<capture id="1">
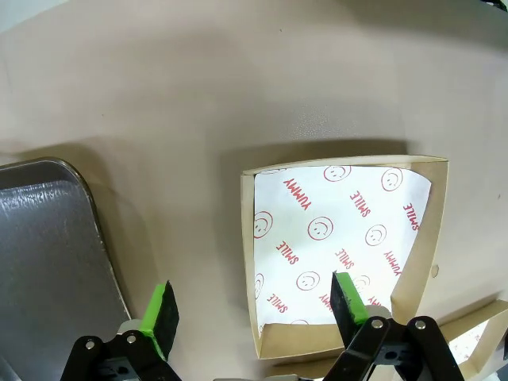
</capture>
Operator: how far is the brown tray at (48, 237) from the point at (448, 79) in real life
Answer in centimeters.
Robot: 32.1
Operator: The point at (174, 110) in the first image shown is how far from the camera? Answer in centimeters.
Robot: 16.2
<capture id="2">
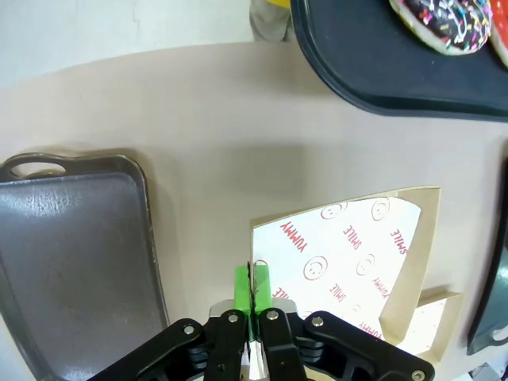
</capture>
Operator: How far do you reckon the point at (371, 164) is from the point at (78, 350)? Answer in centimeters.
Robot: 46.8
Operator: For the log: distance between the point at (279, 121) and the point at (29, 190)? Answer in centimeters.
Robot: 30.4
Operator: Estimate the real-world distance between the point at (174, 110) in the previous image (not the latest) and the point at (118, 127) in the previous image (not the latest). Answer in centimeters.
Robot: 3.8
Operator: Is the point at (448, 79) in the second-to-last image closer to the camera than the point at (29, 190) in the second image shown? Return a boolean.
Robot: True
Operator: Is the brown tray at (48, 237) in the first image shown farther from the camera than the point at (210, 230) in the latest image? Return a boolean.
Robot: False
